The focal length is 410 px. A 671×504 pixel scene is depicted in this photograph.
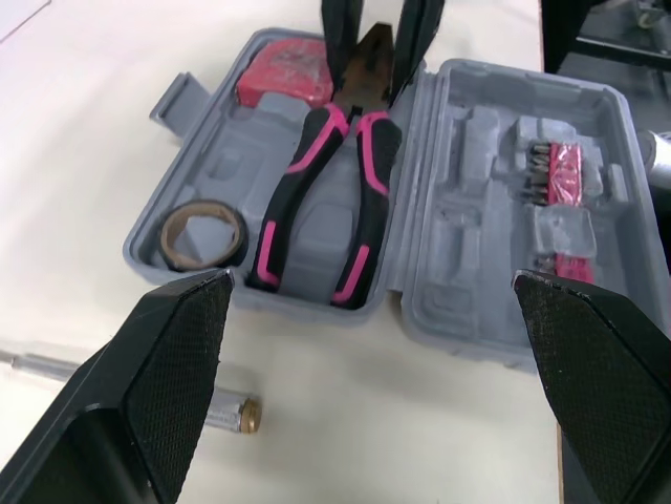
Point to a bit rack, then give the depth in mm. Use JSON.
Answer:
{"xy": [556, 174], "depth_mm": 223}

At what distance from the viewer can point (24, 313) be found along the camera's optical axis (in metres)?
0.182

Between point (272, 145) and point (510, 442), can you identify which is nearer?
point (510, 442)

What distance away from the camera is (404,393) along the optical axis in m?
0.170

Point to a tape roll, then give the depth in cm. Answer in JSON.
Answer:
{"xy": [204, 232], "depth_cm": 20.0}

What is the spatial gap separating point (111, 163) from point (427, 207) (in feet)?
0.575

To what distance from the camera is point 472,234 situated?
0.687 ft

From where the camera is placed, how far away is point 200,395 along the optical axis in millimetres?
80

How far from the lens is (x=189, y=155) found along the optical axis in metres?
0.223

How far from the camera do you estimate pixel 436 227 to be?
20.7cm

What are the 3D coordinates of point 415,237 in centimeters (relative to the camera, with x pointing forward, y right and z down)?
(19.6, 3.8, -0.7)

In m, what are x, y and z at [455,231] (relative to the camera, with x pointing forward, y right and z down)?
(0.208, 0.060, -0.010)

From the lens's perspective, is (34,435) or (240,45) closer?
(34,435)

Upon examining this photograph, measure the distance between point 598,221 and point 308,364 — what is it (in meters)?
0.168

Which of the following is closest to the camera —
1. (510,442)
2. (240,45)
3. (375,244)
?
(510,442)

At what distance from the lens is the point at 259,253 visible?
184 mm

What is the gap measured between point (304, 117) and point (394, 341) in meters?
0.142

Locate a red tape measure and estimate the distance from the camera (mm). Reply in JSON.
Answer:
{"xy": [281, 74], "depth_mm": 256}

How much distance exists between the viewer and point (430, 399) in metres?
0.169

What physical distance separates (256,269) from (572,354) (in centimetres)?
13.2
